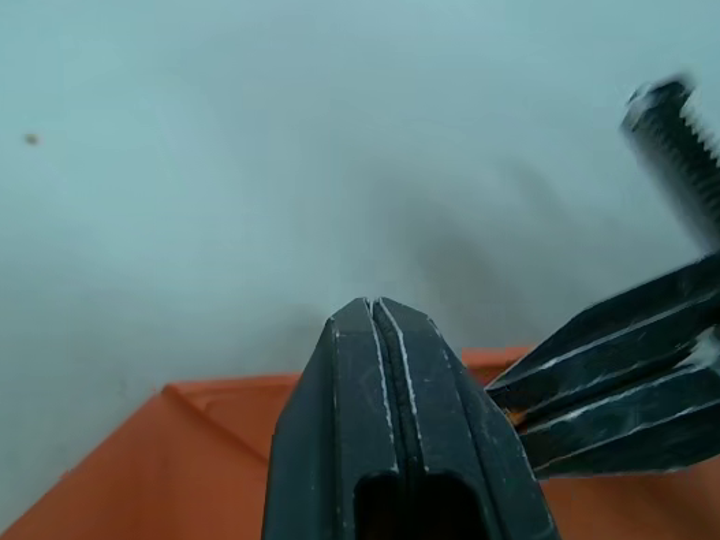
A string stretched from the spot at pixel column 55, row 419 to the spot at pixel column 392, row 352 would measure 66 millimeters.
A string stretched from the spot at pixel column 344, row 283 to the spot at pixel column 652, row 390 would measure 67 millimeters.
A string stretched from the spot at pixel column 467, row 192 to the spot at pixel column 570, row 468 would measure 85 millimeters.
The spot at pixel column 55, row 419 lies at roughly 95 millimeters from the camera.
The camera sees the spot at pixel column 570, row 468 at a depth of 93 millimeters.
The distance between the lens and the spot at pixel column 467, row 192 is 157 millimeters.
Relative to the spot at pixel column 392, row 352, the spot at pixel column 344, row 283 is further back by 57 millimeters.
